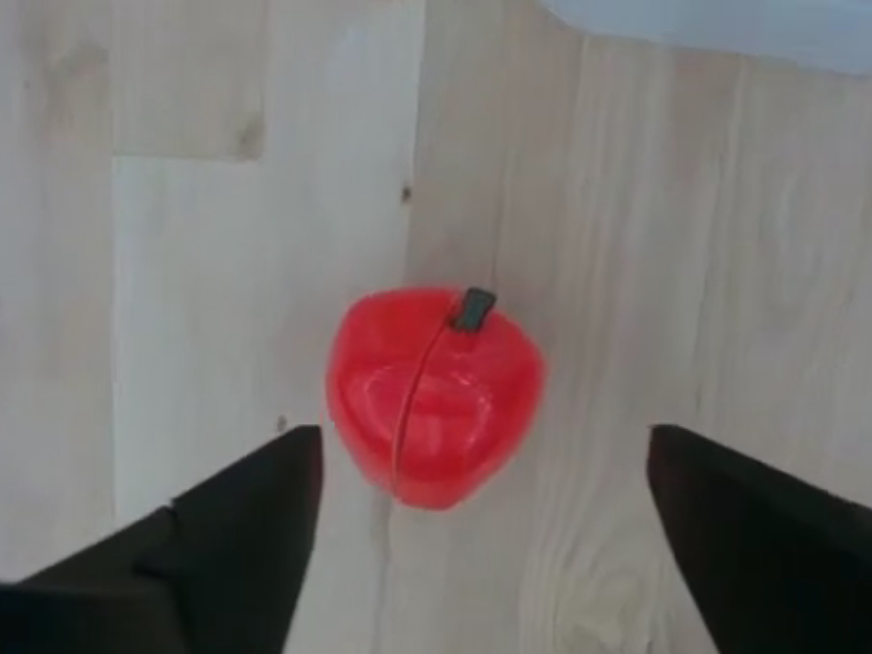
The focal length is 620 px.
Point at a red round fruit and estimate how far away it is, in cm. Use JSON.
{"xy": [435, 394], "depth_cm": 15.3}
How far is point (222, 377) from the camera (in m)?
0.195
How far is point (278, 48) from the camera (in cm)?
18.0
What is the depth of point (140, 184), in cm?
18.6
